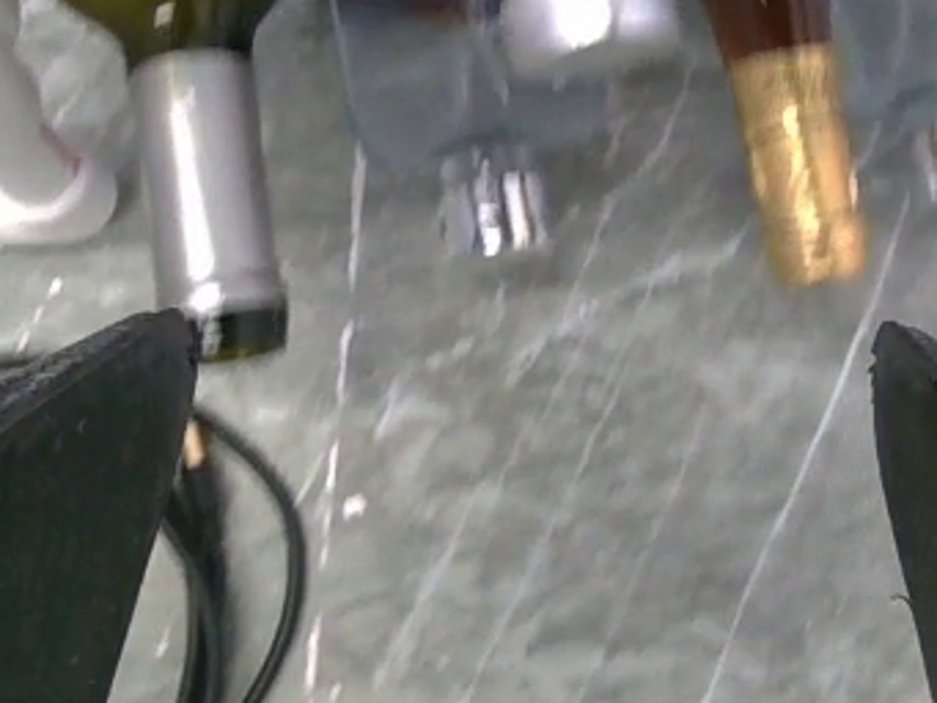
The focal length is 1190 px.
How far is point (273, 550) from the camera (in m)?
0.401
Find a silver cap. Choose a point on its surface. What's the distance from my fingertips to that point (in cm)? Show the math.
Where the fingertips would meet: at (528, 347), depth ≈ 14.9 cm
Silver cap: at (495, 188), depth ≈ 35.5 cm
Ahead = object depth − fingertip depth = 35.5 − 14.9 = 20.6 cm
Right of the fingertips ≈ -1.8 cm
Down from the fingertips ≈ -2.3 cm
Distance = √(ahead² + right² + down²) = √(20.6² + (-1.8)² + (-2.3)²) = 20.8 cm
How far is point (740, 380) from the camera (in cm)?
43.9
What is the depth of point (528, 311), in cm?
43.2
